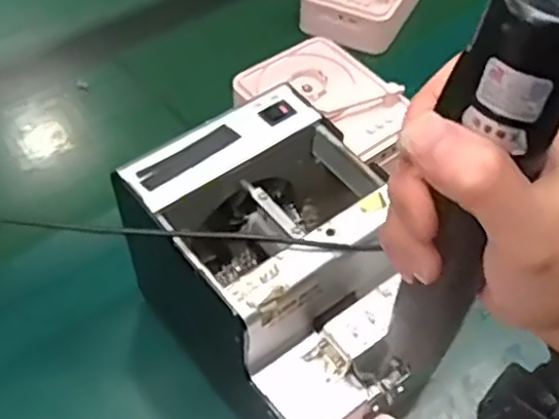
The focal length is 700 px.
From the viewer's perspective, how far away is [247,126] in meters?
0.423

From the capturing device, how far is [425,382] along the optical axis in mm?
489

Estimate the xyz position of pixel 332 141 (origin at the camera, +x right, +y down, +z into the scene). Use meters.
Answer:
(0.033, -0.041, 0.427)

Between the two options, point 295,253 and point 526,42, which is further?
point 295,253

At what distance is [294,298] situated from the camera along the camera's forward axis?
36.6 centimetres

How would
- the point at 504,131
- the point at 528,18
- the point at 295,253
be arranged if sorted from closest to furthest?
the point at 528,18 → the point at 504,131 → the point at 295,253

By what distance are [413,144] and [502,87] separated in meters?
0.034

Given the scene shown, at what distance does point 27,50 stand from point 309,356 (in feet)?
1.995

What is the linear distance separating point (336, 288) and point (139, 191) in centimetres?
13.7

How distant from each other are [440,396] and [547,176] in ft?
0.917

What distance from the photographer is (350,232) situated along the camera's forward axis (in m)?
0.377

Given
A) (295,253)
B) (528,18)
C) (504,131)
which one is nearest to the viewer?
(528,18)

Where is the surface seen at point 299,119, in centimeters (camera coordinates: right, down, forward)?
(1.3, -5.4, 42.9)

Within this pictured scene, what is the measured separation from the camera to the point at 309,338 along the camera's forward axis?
0.410 m

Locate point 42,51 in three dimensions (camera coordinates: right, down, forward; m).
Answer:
(-0.279, -0.185, 0.866)

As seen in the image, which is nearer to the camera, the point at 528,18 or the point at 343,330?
the point at 528,18

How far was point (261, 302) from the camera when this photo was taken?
0.354 metres

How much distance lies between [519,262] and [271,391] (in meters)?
0.200

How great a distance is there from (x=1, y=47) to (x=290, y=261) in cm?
60.9

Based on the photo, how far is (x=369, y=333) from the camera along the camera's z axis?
1.282ft

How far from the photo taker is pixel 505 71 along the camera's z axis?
0.695 ft

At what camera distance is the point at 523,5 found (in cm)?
20.1

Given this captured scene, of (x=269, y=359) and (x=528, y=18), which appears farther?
(x=269, y=359)
